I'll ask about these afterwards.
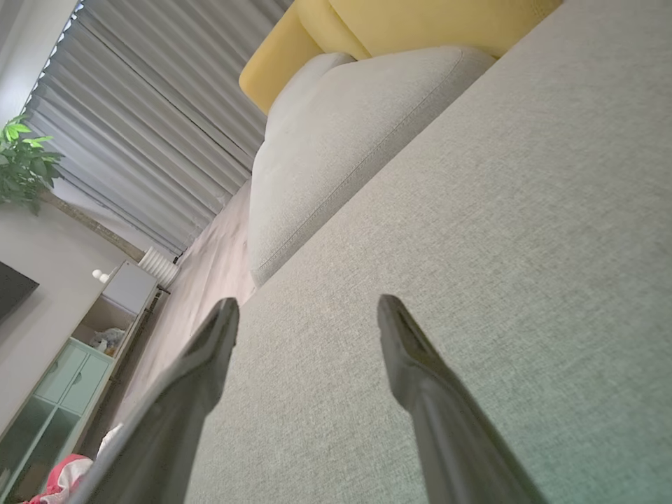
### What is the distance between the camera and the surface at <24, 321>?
2.17 m

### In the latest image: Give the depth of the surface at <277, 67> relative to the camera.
2.59 m

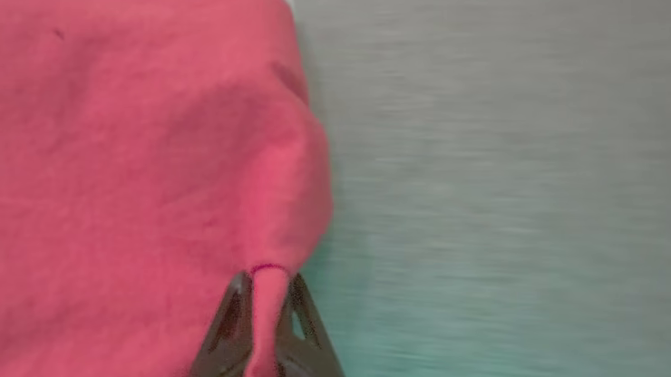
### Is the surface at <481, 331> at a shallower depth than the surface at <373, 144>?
Yes

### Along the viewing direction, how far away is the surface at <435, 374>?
0.10 m

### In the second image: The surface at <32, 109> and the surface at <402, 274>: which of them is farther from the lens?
The surface at <32, 109>

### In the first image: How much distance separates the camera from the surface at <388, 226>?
0.29 m

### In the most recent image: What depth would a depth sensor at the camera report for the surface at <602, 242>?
0.12 m

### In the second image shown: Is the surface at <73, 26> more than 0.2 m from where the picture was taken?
No

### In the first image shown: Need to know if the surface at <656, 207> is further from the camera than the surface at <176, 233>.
No

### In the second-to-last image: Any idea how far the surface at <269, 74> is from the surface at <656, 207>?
2.85 m

